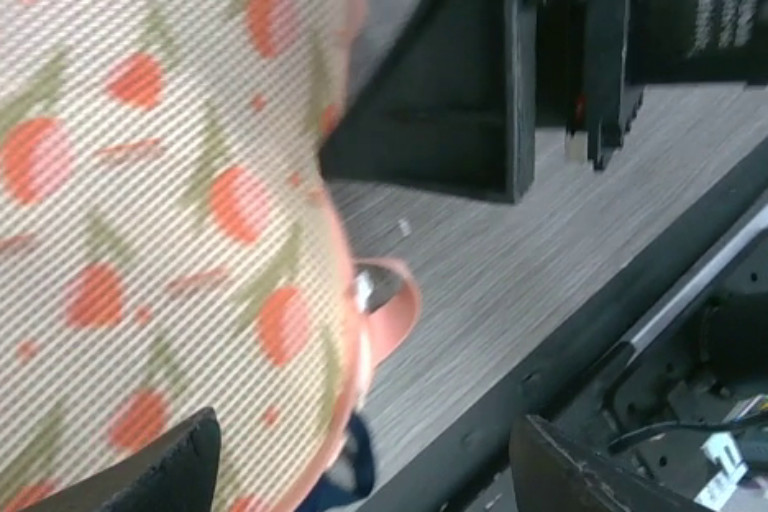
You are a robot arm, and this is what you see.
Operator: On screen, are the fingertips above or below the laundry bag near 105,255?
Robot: Below
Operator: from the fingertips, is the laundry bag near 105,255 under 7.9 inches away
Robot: Yes
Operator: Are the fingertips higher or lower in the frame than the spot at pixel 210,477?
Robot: Higher
